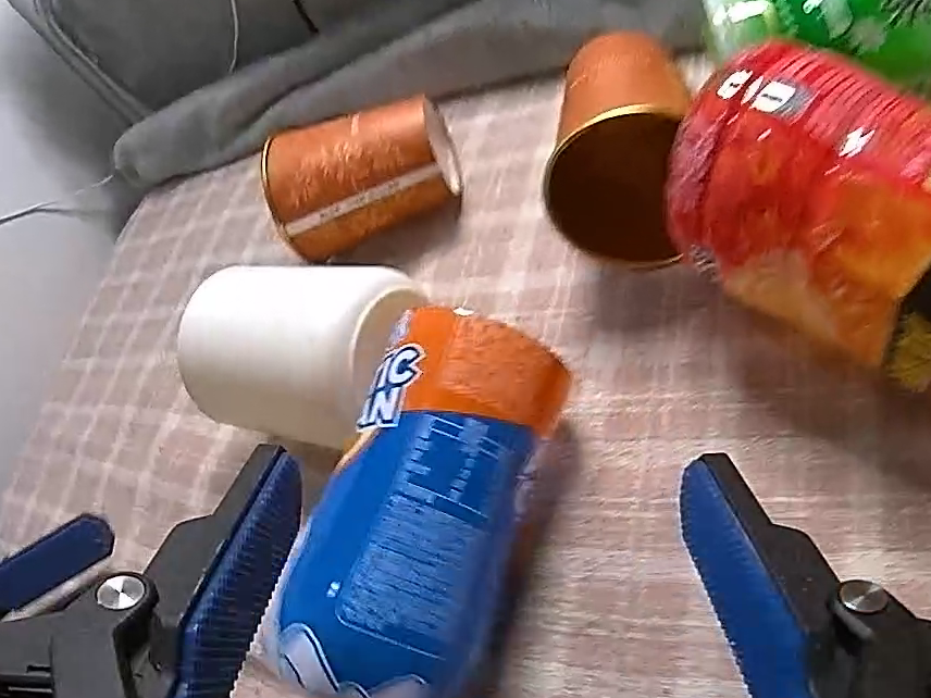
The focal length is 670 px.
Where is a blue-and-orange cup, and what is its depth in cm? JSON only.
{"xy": [422, 505], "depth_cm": 17.5}
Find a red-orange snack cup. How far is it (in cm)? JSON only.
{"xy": [841, 211], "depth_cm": 14.8}
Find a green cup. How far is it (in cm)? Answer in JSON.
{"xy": [863, 21], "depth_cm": 20.2}
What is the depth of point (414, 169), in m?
0.300
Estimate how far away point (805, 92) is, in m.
0.160
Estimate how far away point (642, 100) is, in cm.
21.2
